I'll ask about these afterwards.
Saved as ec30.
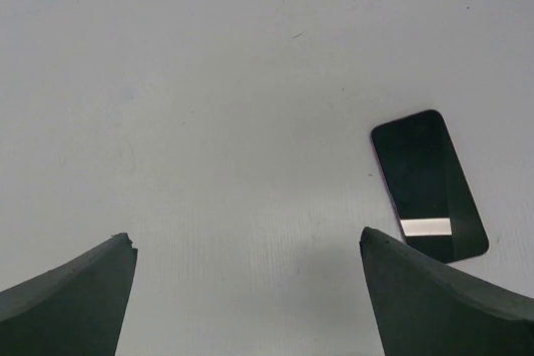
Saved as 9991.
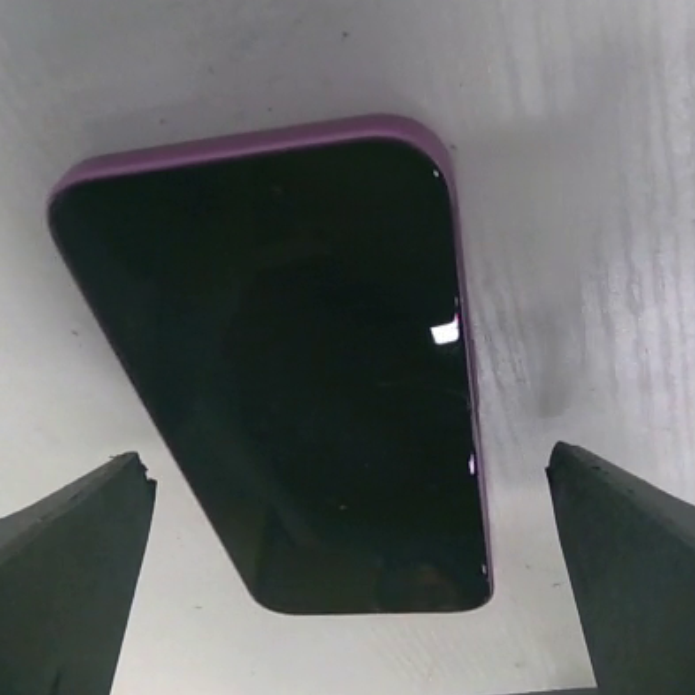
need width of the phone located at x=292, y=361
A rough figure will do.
~71mm
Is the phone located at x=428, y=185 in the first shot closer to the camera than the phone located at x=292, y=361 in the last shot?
no
